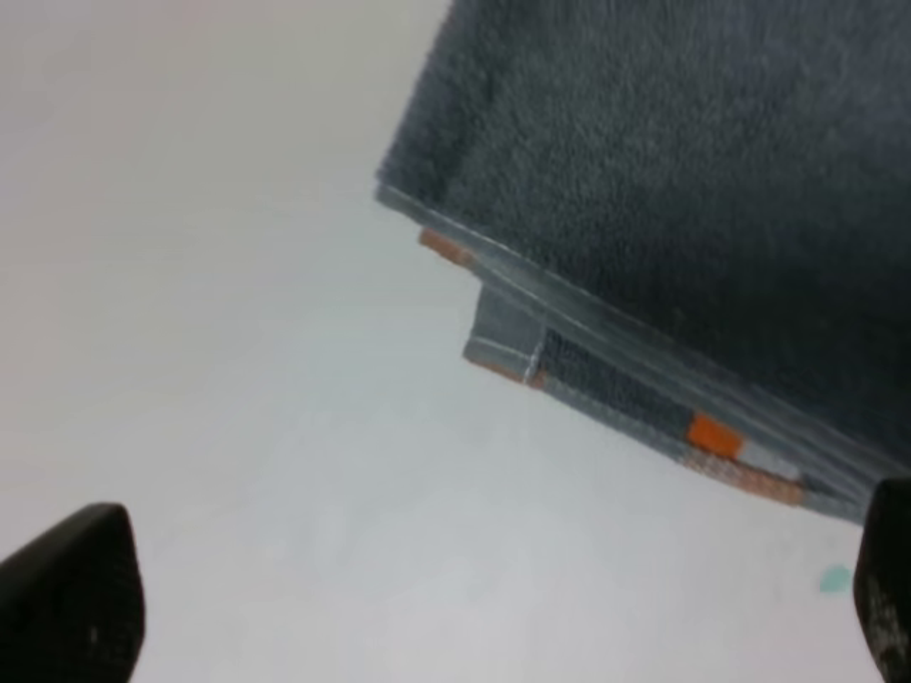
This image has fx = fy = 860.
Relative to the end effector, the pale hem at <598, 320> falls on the right.
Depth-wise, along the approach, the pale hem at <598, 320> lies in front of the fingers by 66 millimetres.
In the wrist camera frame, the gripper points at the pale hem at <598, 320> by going up.
